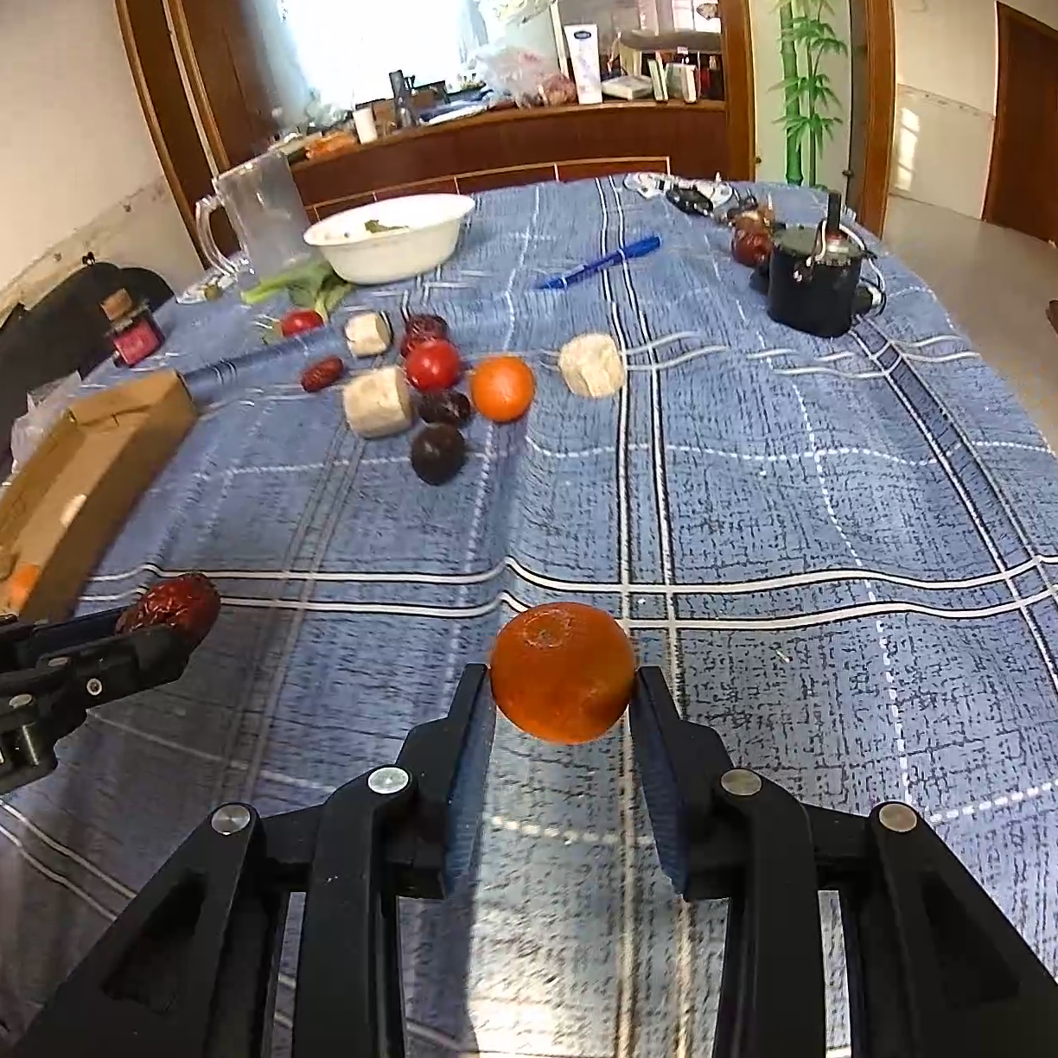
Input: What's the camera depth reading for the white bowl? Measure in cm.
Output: 36.3
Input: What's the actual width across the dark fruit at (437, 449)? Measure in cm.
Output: 2.6
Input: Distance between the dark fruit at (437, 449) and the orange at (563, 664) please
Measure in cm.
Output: 14.3
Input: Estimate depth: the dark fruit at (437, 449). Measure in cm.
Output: 22.5
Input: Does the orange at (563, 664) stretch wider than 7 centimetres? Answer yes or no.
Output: No
